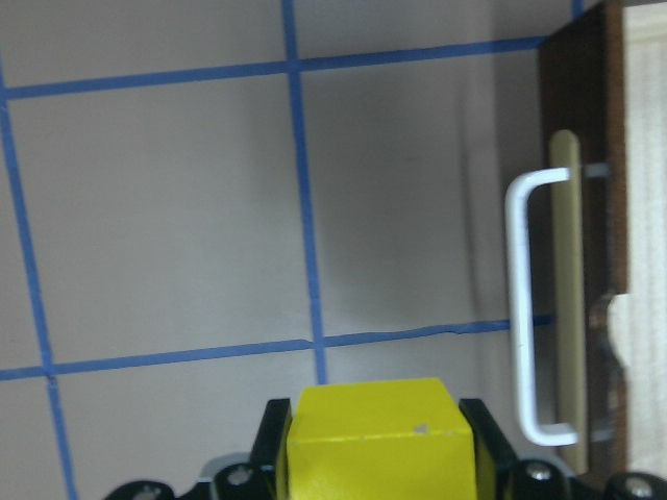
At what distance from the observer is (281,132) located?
1.349 feet

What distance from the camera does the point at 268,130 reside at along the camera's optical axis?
411 millimetres

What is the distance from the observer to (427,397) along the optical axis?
154mm

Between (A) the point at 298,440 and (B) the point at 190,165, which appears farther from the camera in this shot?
(B) the point at 190,165

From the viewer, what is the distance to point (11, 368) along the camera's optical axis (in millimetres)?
433

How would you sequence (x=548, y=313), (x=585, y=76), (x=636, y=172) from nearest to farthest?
1. (x=585, y=76)
2. (x=636, y=172)
3. (x=548, y=313)

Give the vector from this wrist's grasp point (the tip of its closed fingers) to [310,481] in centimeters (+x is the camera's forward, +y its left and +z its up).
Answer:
(-2.9, 2.0, -0.5)

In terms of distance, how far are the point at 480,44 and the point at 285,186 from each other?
0.205 metres

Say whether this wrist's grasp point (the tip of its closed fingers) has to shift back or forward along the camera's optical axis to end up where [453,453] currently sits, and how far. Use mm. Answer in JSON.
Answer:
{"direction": "back", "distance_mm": 30}

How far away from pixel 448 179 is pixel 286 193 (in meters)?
0.142

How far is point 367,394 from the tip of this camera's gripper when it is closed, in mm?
10

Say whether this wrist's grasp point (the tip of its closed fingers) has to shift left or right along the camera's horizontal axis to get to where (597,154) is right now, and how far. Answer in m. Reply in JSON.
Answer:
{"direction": "right", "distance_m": 0.127}

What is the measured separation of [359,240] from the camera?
16.80 inches

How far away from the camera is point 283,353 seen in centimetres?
43.9

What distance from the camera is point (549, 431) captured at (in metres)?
0.336

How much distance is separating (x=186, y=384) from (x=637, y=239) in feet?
1.241

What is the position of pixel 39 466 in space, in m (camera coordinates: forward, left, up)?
(0.446, 0.276, -0.199)

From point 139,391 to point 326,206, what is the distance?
239mm

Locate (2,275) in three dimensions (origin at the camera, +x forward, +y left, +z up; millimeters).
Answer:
(419, 290, -21)

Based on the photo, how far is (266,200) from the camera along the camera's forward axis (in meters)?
0.419

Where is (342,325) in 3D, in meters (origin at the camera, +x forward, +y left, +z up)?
(0.437, -0.005, -0.067)

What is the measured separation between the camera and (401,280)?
433 millimetres

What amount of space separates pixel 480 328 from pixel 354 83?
24.5 cm

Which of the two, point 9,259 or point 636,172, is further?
point 9,259

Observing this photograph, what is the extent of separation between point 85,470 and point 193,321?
6.99 inches

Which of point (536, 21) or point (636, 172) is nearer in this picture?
point (636, 172)

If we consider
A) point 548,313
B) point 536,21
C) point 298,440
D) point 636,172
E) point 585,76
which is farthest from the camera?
point 548,313
